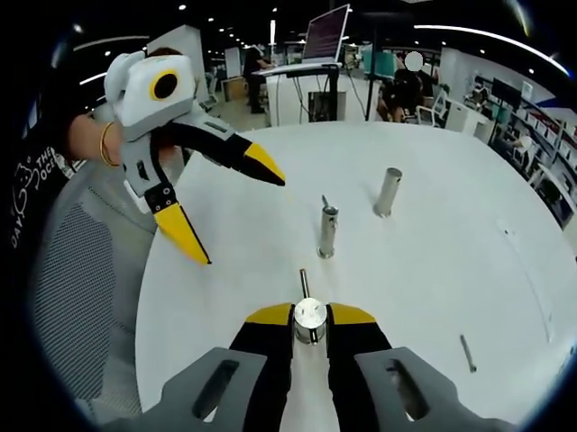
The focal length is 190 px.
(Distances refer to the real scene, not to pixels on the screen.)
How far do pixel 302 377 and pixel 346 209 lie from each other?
203 mm

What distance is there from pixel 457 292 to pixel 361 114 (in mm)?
2062

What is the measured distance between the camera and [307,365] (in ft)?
0.41

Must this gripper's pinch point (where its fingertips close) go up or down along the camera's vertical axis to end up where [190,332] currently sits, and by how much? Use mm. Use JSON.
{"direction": "down", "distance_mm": 49}

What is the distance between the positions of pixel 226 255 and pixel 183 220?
0.308ft

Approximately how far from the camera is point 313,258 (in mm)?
198

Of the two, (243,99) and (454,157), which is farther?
(243,99)

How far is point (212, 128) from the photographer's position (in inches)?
6.06

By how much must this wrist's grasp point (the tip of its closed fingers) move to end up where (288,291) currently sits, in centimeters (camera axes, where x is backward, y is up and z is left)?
(-4.8, -0.7, 1.6)

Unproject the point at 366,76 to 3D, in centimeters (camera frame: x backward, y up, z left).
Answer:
(-139.4, 140.5, -64.2)

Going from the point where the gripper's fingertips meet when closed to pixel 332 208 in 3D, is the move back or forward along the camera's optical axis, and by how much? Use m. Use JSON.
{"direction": "forward", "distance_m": 0.033}

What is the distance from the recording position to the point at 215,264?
0.20m

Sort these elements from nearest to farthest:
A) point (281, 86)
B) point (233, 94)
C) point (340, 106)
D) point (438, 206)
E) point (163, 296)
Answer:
point (163, 296) < point (438, 206) < point (281, 86) < point (340, 106) < point (233, 94)

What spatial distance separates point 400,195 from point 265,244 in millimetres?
211

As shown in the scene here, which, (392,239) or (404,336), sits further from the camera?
(392,239)

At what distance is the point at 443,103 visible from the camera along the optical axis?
2087 mm

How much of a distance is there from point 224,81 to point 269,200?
475.9cm

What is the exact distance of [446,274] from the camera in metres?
0.17

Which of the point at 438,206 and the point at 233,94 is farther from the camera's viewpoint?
the point at 233,94

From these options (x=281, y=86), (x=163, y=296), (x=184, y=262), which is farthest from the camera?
(x=281, y=86)

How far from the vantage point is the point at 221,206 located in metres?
0.26

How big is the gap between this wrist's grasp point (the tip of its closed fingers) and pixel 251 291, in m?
0.07

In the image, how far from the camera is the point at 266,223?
0.770 ft

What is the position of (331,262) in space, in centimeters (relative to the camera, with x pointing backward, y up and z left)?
(-19.4, -4.5, -3.2)

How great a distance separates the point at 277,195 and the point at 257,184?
45 millimetres

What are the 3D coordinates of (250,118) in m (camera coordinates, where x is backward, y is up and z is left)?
(-2.813, 1.705, 0.853)

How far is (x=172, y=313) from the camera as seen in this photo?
0.15 metres
